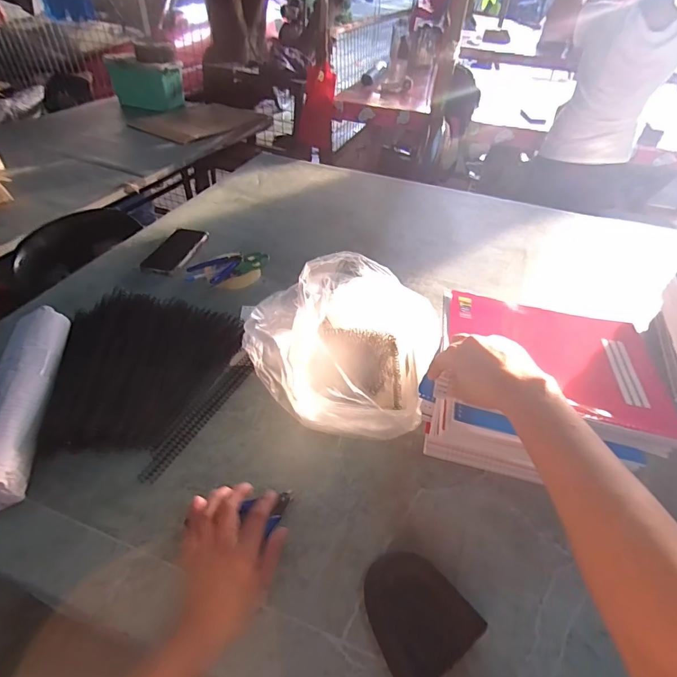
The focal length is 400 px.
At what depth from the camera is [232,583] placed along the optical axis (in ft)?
1.225

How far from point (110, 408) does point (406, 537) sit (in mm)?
411

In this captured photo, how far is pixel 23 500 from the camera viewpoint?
0.474 m

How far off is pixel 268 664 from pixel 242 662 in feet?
0.081

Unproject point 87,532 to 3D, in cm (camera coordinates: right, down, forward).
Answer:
(-29.1, 22.5, 46.1)

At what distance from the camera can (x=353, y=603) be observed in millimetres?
404

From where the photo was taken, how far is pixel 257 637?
381 mm

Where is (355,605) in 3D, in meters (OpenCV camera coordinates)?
(0.018, 0.275, 0.403)

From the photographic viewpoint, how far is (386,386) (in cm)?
61.2

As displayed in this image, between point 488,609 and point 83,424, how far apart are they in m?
0.522

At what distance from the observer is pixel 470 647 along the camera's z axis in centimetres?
37.6

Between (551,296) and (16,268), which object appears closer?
(551,296)

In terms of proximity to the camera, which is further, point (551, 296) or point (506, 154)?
point (506, 154)

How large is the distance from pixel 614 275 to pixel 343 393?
745mm

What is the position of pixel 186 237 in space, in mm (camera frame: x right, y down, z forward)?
(-339, -224, 899)

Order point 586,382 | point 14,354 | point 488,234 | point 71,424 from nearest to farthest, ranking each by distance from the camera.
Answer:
point 586,382 → point 71,424 → point 14,354 → point 488,234

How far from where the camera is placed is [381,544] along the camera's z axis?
44.8cm

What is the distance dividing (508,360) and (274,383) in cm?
32.1

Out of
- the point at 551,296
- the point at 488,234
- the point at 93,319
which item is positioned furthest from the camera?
the point at 488,234

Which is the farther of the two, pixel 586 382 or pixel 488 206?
pixel 488 206

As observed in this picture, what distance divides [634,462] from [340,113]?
2.127 meters

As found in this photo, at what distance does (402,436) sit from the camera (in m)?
0.553

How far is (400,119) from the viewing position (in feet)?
6.349
